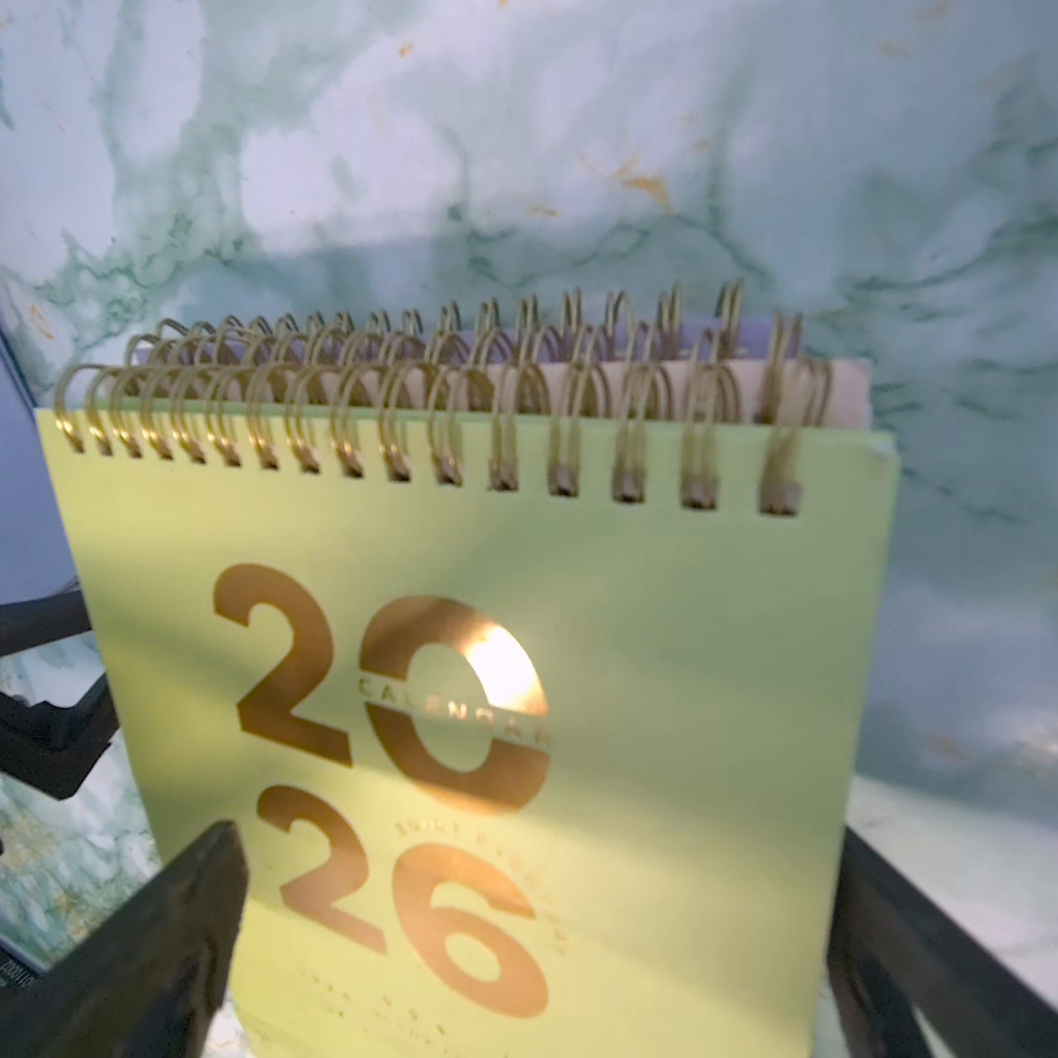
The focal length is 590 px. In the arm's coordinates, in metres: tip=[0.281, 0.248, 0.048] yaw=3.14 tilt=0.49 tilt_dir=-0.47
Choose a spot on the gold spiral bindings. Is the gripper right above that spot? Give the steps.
Gold spiral bindings: at (435, 413)
Going straight down, the gripper lands at: (514, 851)
Error right in the image ≈ -0.010 m
Error up in the image ≈ 0.066 m
Image right, in the arm's axes = (cos(yaw), sin(yaw)) = (cos(3.14), sin(3.14)) = (-1.000, 0.002)
Image up, in the arm's axes = (-sin(yaw), cos(yaw)) = (-0.002, -1.000)
Move = error right * image right + error up * image up = -0.010 * (-1.000, 0.002) + 0.066 * (-0.002, -1.000) = (0.010, -0.066) m
Target = tip + move = (0.281, 0.248) + (0.010, -0.066) = (0.291, 0.182) m
Distance to move = sqrt(0.010^2 + (-0.066)^2) = 0.067 m
Lined up (within 0.02 m)? 0.067 >= 0.02, so no
